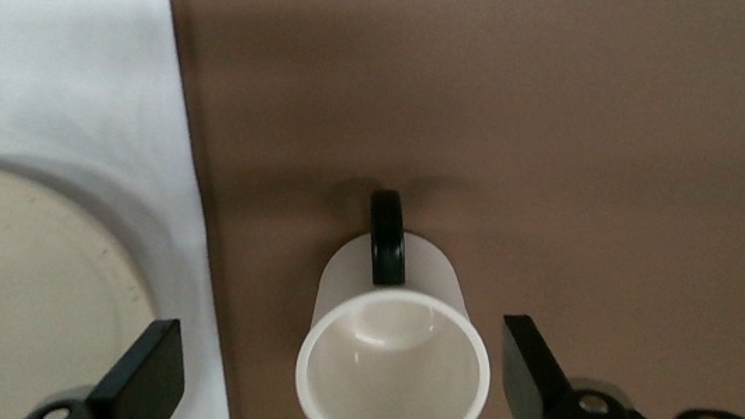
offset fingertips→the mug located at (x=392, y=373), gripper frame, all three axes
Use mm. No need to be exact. right: 21 mm, down: 114 mm, forward: 164 mm
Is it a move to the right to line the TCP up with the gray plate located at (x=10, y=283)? no
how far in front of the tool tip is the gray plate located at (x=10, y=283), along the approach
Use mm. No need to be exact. roughly 178 mm
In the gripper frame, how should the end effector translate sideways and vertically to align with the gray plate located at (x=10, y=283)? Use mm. left: 224 mm, down: 60 mm
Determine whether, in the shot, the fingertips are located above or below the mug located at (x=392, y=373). above
